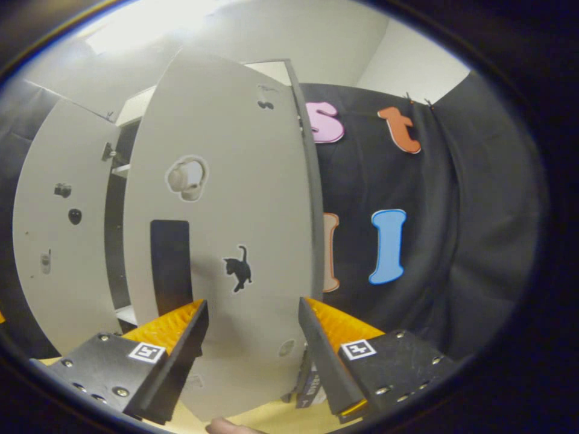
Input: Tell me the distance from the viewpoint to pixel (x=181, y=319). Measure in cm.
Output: 10.3
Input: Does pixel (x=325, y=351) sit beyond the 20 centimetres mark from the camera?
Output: no
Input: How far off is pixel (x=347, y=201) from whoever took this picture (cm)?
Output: 67.5
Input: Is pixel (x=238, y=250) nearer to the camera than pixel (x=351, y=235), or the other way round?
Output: pixel (x=238, y=250)
